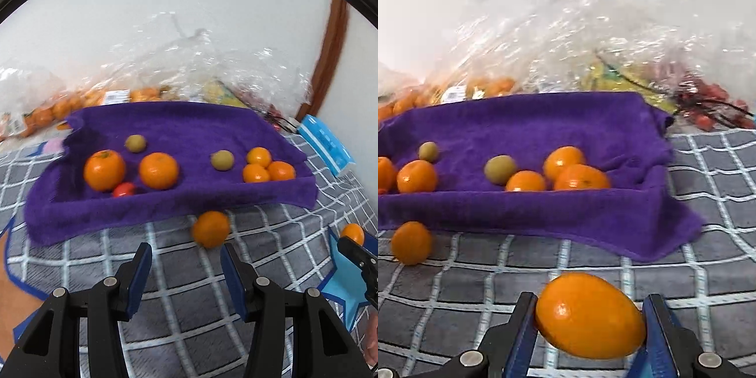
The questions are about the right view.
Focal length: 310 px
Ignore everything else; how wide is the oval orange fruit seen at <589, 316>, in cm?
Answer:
Roughly 4.1 centimeters
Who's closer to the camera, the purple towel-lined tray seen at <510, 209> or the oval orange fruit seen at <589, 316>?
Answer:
The oval orange fruit
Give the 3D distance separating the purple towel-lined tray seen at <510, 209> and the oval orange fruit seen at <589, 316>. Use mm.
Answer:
Roughly 124 millimeters
